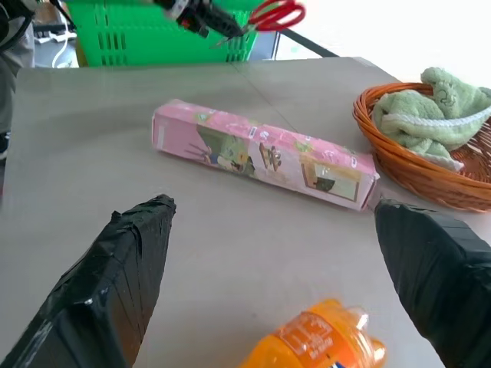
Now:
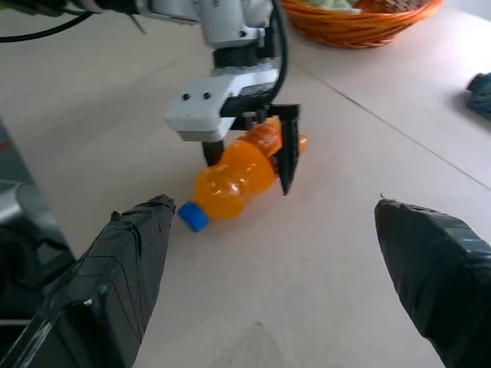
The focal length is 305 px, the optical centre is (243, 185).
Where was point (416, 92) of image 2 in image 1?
out of view
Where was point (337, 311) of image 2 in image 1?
out of view
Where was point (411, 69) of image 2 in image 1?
out of view
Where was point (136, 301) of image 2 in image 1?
on the gripper
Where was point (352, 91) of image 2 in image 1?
hidden
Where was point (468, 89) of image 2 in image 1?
out of view
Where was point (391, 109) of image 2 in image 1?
out of view
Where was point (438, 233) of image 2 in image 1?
on the gripper
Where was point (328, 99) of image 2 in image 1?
hidden
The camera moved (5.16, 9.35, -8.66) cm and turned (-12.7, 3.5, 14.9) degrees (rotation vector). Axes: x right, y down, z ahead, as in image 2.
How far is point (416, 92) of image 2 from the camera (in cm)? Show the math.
Same point in image 1: out of view, so can't triangulate
Depth by eye ≈ 42.1 cm
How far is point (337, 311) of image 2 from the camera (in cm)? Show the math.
Same point in image 1: out of view, so can't triangulate
Depth by eye ≈ 25.0 cm
